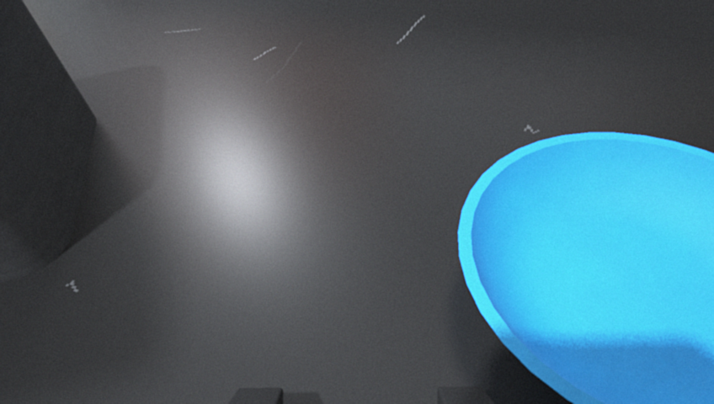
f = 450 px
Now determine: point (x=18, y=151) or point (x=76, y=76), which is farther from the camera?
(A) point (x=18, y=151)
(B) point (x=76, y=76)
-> (B) point (x=76, y=76)
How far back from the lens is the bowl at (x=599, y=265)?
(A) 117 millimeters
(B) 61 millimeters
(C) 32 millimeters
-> (A) 117 millimeters
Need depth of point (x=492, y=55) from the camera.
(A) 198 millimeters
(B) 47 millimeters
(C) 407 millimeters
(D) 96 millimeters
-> (A) 198 millimeters
